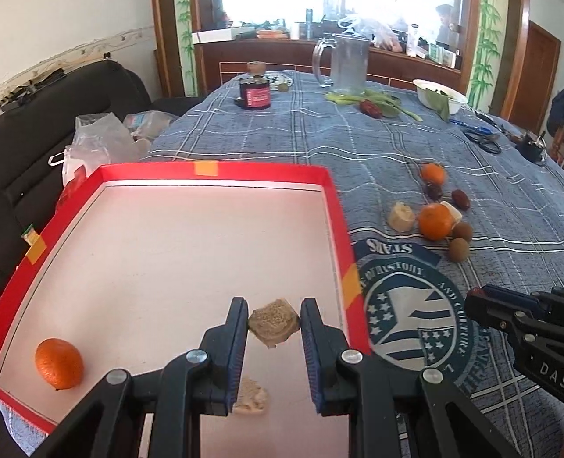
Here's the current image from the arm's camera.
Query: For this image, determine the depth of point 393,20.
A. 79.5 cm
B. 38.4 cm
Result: A.
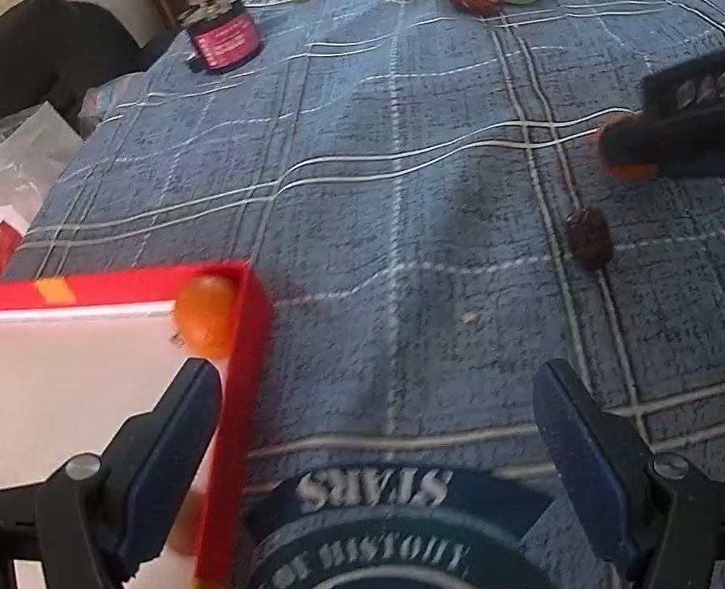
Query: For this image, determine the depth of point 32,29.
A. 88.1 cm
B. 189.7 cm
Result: A.
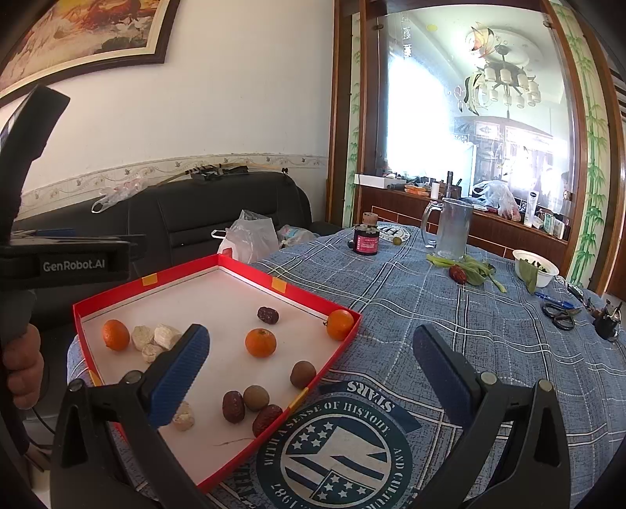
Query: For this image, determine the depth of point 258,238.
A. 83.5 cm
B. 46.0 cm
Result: A.
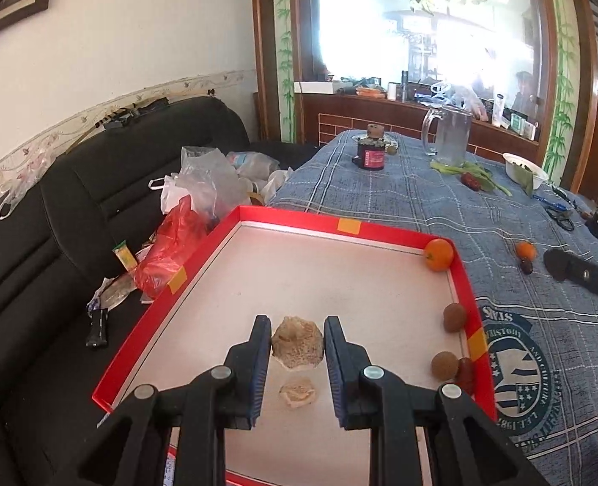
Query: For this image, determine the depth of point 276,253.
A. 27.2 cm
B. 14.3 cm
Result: A.
